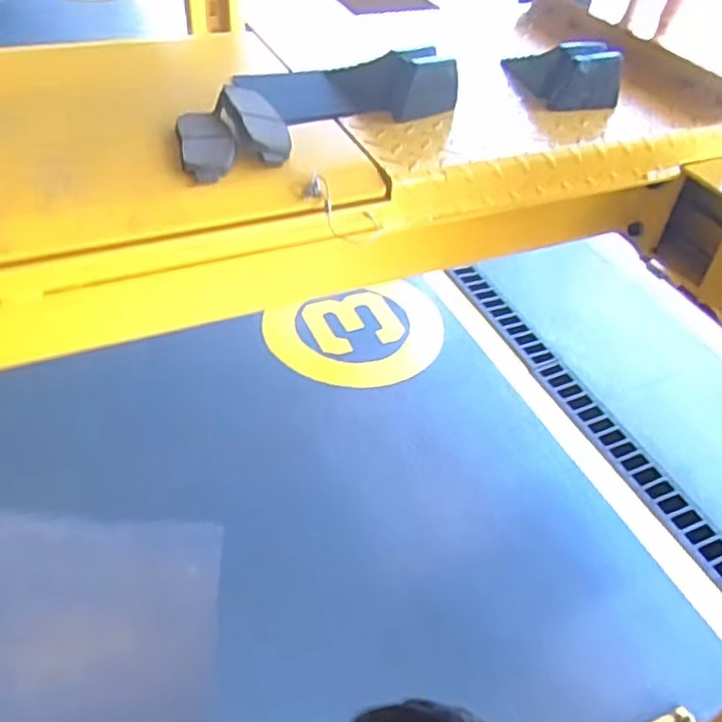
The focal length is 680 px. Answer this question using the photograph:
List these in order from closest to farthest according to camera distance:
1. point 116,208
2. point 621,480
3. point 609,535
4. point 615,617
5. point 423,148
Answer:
point 116,208 < point 423,148 < point 615,617 < point 609,535 < point 621,480

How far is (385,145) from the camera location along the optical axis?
30.63 inches

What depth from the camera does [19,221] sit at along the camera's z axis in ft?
2.02

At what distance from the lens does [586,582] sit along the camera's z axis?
1.60m

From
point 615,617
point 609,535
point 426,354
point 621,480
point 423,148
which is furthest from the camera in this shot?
point 426,354

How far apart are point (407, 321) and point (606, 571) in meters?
1.05

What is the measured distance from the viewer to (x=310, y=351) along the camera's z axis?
2.26 metres

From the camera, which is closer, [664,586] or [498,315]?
[664,586]

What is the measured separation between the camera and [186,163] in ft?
2.28

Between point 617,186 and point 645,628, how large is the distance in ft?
3.55

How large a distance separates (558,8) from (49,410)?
153.2 centimetres

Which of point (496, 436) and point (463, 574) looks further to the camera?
point (496, 436)

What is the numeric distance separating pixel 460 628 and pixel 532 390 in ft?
2.67

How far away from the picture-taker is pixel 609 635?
59.95 inches

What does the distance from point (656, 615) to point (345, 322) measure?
4.215 feet

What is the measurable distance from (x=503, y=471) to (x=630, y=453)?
1.196 feet

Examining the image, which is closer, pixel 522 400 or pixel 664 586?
pixel 664 586

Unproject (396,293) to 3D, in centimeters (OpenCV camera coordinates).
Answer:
(12.8, -24.4, 244.3)

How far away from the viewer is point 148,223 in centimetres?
64.9

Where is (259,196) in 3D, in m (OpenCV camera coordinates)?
(-0.102, -0.166, 0.688)

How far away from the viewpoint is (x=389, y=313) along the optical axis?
2.36 m

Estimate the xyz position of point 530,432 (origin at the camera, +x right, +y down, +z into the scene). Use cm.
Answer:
(49.5, 21.0, 198.6)

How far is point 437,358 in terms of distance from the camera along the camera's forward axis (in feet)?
7.38
